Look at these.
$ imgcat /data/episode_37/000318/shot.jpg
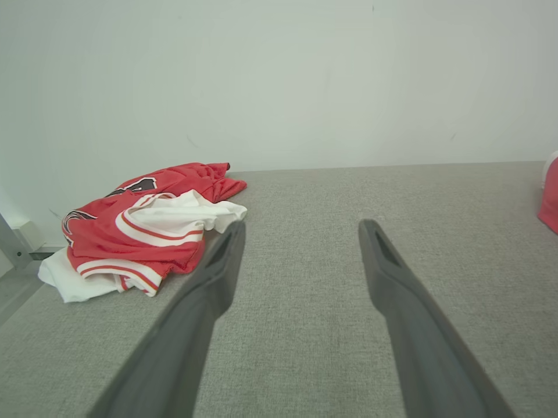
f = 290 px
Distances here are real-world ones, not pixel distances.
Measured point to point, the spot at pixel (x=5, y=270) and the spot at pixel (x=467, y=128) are 48.4 inches apart.
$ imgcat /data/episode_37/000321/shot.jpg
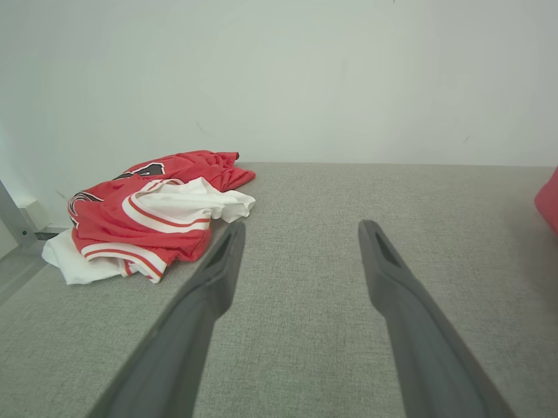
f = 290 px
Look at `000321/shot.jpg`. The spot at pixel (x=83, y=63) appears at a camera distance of 25.1 inches.
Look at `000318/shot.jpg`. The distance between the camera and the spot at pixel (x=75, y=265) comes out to 11.5 inches.
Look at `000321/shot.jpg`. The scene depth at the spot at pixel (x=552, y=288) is 8.2 inches.
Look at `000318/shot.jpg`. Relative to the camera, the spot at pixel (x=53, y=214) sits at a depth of 32.2 inches.
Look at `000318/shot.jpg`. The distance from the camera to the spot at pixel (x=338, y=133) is 24.3 inches.
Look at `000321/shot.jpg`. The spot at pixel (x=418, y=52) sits 20.3 inches from the camera.
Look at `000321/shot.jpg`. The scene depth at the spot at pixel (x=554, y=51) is 18.6 inches.
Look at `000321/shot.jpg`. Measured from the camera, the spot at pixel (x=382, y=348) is 7.4 inches away.
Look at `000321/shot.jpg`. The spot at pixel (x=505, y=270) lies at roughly 9.0 inches from the camera.
